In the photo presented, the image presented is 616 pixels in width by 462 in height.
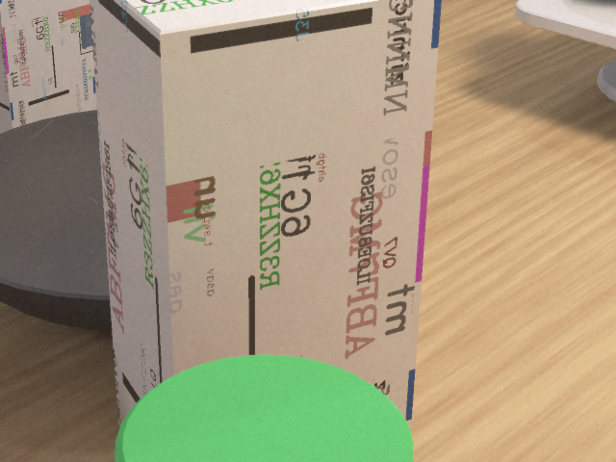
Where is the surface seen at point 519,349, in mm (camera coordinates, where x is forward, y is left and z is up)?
(530, -87, -49)

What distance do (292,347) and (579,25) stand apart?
1.104 ft

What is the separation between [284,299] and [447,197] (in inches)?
9.89

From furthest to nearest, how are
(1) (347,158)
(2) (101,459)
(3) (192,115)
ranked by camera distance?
(2) (101,459)
(1) (347,158)
(3) (192,115)

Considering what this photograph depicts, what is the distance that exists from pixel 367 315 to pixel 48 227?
22.0 cm

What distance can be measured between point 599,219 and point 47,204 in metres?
0.268

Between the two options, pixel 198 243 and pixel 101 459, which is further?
pixel 101 459

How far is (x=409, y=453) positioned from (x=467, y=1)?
64.1cm

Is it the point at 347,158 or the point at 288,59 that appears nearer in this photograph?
the point at 288,59

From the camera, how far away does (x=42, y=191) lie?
0.609 metres

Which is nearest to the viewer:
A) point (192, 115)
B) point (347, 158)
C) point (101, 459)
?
point (192, 115)

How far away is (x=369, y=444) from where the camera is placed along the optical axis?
0.319 meters

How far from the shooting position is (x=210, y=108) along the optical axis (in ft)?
1.205

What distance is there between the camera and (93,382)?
505 mm

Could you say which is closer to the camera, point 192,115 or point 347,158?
point 192,115

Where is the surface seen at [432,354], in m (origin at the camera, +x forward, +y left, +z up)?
(0.526, -0.051, -0.051)

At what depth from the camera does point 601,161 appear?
68.8 cm

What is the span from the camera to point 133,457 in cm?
31.2

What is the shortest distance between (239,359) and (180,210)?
0.054 meters

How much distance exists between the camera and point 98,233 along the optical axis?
0.601 m

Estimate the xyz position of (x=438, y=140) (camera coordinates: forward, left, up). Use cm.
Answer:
(70.8, -7.2, 5.0)

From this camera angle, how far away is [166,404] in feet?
1.087

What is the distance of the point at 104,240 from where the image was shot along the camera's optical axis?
59.6 centimetres
